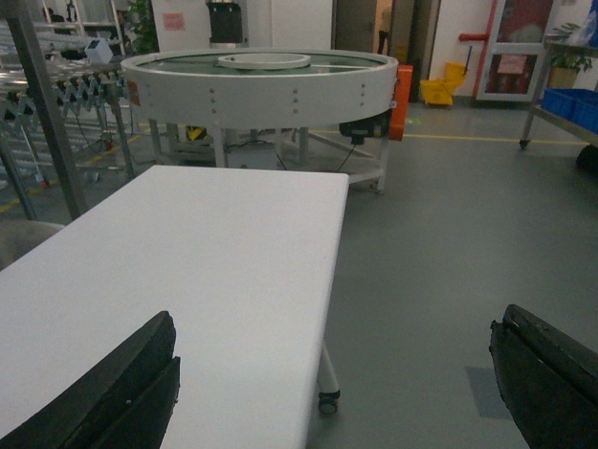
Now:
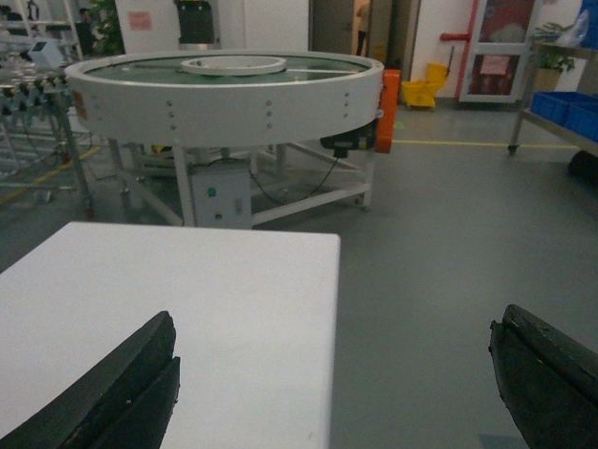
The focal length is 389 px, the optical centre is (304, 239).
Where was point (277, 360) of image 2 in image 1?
[305, 231]
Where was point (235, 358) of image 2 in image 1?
[279, 230]
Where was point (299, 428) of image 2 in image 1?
[319, 257]
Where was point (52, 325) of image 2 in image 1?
[159, 214]
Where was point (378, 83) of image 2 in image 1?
[392, 77]
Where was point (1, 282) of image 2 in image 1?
[118, 195]
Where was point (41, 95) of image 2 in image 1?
[99, 85]
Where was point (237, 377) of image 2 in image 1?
[281, 238]
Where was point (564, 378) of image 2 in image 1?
on the gripper
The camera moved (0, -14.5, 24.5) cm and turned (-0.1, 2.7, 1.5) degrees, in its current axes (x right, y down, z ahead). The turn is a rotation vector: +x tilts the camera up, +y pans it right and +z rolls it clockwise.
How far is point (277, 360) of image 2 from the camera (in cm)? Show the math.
In image 1: (305, 231)
Lens distortion: small
With the camera's turn undone = (305, 231) rotated by (0.1, -2.7, -1.5) degrees = (286, 231)
Parallax in y = 231 - 360 = -129 px
Pixels from centre = 231 - 239 = -8 px
Depth = (focal length · move down - pixels from centre · move ahead) / parallax = (389 · (-14.5) - (-8) · 24.5) / (-129) = (-5640.5 - (-196)) / (-129) = -5444.5 / (-129) = 42.2 cm
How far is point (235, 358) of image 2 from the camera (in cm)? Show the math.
In image 1: (279, 230)
Lens distortion: small
With the camera's turn undone = (279, 230) rotated by (0.1, -2.7, -1.5) degrees = (260, 230)
Parallax in y = 230 - 358 = -128 px
Pixels from centre = 230 - 239 = -9 px
Depth = (focal length · move down - pixels from centre · move ahead) / parallax = (389 · (-14.5) - (-9) · 24.5) / (-128) = (-5640.5 - (-220.5)) / (-128) = -5420 / (-128) = 42.3 cm
